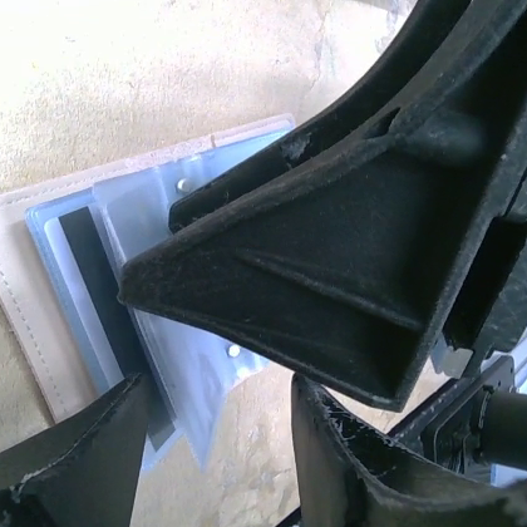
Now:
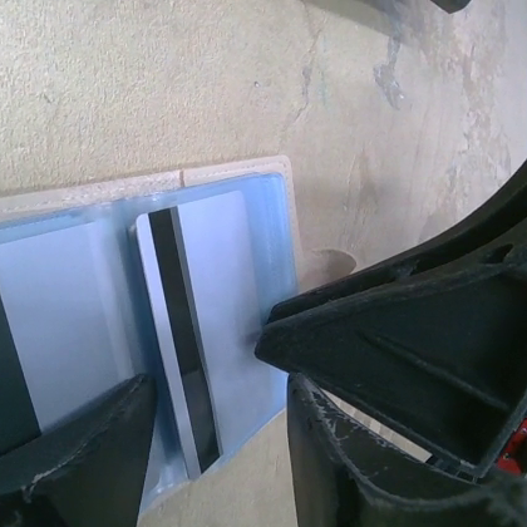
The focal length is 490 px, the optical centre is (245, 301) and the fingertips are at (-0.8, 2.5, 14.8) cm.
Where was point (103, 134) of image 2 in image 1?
[169, 109]
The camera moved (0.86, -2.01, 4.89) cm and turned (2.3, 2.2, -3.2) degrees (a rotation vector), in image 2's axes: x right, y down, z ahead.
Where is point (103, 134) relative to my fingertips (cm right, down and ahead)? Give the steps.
Match in image 1: (169, 109)
Lens distortion: small
With the camera's turn undone = (169, 109) rotated by (-2.3, -2.2, 3.2) degrees = (161, 126)
Parallax in x = 161 - 103 = 58 px
Pixels from centre = 161 - 245 = -84 px
Depth = (focal length * move right - pixels from centre * move ahead) / parallax = (490 * 0.86 - (-84) * 4.89) / 58 = (421.4 - (-410.76)) / 58 = 832.16 / 58 = 14.3 cm
Right of the camera = (x - centre x) * depth / focal length = (103 - 245) * 14.3 / 490 = -4.1 cm
Down from the camera = (y - centre y) * depth / focal length = (134 - 301) * 14.3 / 490 = -4.9 cm
From the fingertips = (right, down, depth) - fingertips = (-4.1, -4.9, 14.3) - (-0.8, 2.5, 14.8) = (-3.3, -7.4, -0.5) cm
Between the fingers? no
